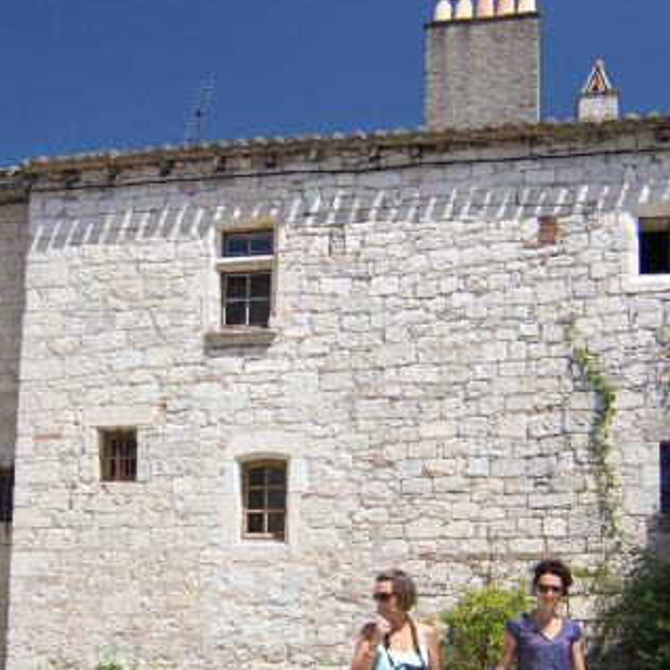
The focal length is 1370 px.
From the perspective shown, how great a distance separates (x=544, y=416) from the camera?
1368 centimetres

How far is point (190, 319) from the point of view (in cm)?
1463

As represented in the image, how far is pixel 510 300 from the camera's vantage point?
14033 mm

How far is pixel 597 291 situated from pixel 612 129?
1635mm

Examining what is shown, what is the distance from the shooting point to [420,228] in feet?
47.2

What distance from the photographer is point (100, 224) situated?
593 inches

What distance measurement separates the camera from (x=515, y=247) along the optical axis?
14155 mm

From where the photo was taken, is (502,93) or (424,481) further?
(502,93)

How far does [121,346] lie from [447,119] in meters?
4.72

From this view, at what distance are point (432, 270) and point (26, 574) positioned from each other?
17.5 ft

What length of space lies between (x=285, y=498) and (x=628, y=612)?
355 centimetres

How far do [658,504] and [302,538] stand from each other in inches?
136

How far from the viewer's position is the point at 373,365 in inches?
556

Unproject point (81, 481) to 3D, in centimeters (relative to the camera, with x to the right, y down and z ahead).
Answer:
(-270, 156, 1439)

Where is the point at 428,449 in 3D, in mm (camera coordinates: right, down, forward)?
(932, 1152, 13815)

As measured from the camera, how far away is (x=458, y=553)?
44.5 ft

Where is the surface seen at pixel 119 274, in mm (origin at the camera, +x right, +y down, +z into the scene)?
(-2364, -659, 14893)

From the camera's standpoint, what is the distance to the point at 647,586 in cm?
1269

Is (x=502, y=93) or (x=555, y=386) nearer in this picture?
(x=555, y=386)

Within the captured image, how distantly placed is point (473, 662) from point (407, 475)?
196 centimetres
